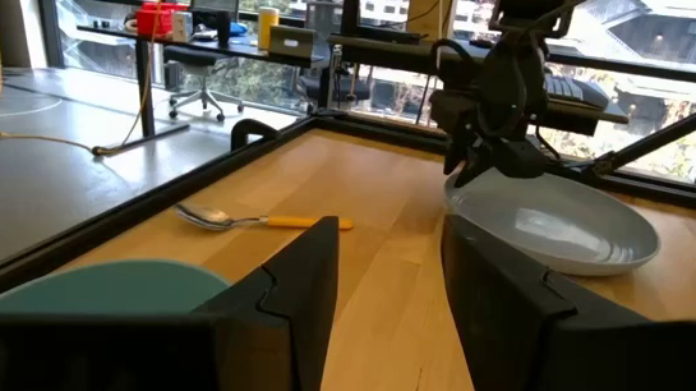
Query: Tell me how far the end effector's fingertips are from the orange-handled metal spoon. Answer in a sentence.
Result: From the end effector fingertips to the orange-handled metal spoon it is 14.7 inches.
